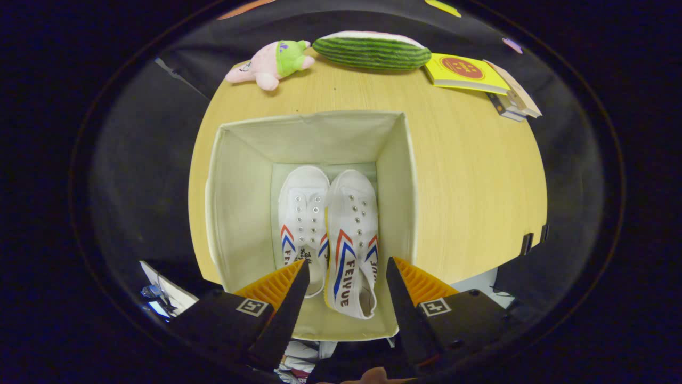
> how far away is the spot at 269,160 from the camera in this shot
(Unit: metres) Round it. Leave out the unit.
0.27
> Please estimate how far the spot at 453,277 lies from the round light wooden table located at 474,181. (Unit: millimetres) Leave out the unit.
249
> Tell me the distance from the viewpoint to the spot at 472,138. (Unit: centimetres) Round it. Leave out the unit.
33
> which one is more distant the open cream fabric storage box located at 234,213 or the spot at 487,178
spot at 487,178
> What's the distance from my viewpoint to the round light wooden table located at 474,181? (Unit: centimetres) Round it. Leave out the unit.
31
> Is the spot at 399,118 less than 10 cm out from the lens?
nope
